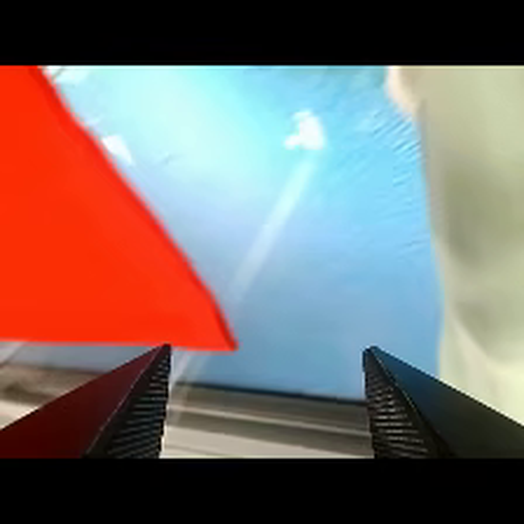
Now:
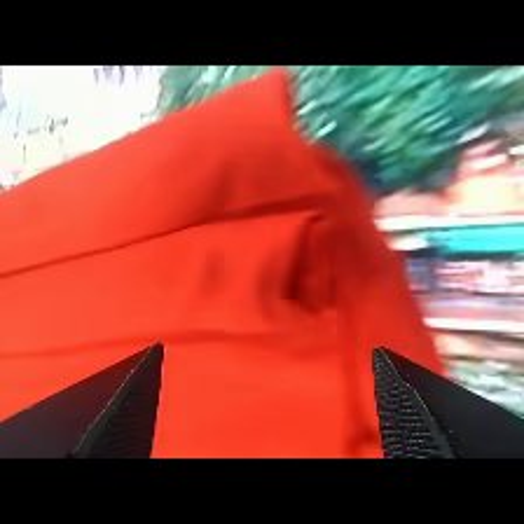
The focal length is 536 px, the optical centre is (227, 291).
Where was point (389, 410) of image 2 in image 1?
on the gripper
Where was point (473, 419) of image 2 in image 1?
on the gripper
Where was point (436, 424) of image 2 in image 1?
on the gripper
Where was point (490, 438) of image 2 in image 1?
on the gripper
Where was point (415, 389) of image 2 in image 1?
on the gripper
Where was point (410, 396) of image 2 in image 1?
on the gripper
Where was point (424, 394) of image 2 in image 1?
on the gripper
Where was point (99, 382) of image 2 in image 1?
on the gripper
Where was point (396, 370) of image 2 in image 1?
on the gripper
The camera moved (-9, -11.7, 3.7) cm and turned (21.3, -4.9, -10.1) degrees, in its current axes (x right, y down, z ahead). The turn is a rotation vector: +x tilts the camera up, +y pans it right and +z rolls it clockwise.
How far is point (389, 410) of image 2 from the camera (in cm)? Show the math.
Same point in image 1: it moves with the camera, so can't triangulate
Depth ~ 16.1 cm
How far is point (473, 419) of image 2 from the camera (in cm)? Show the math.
Same point in image 1: it moves with the camera, so can't triangulate
Depth ~ 11.7 cm
